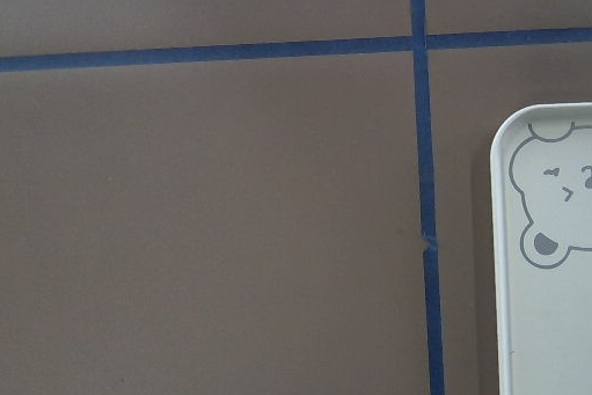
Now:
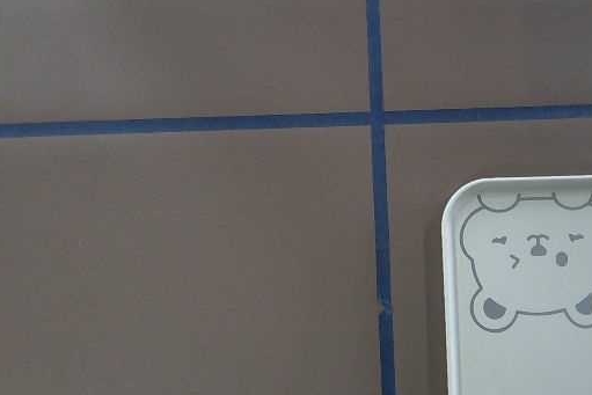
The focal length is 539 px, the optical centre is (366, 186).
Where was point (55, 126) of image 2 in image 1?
[79, 57]
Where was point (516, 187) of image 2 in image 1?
[569, 114]
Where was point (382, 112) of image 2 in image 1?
[425, 36]
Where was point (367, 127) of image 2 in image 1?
[409, 53]
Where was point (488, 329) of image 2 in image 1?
[539, 265]
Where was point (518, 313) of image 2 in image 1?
[571, 248]
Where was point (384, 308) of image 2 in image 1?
[428, 244]
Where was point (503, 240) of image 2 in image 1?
[555, 172]
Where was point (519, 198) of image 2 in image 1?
[573, 127]
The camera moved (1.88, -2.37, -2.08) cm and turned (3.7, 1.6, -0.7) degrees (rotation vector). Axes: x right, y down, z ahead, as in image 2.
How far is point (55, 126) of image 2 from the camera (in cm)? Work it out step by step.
Match in image 1: (79, 57)
Lens distortion: small
Corrected for the turn = (79, 57) rotated by (-3.7, -1.6, 0.7) degrees = (65, 88)
Disparity in y = 88 − 126 = -38 px
Pixels from centre = 88 − 186 = -98 px
Depth = (focal length × move down − pixels from centre × move ahead) / disparity = (539 × (-2.37) − (-98) × (-2.08)) / (-38) = (-1277.43 − 203.84) / (-38) = -1481.27 / (-38) = 39.0 cm
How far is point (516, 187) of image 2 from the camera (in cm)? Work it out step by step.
Match in image 1: (569, 114)
Lens distortion: small
Corrected for the turn = (569, 114) rotated by (-3.7, -1.6, 0.7) degrees = (551, 152)
Disparity in x = 551 − 516 = 35 px
Pixels from centre = 551 − 366 = 185 px
Depth = (focal length × move right − pixels from centre × move ahead) / disparity = (539 × 1.88 − 185 × (-2.08)) / 35 = (1013.32 − (-384.8)) / 35 = 1398.12 / 35 = 39.9 cm
